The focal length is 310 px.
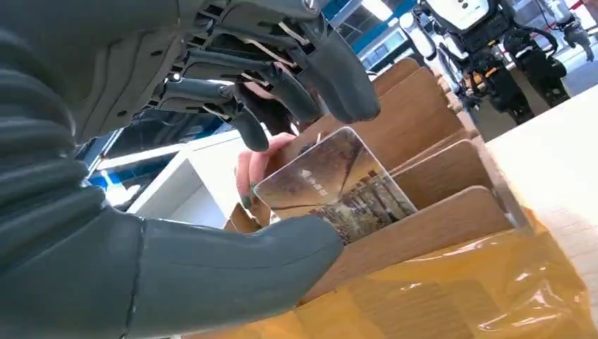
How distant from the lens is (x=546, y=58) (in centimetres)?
108.5

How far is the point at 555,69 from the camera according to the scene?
1.069 m
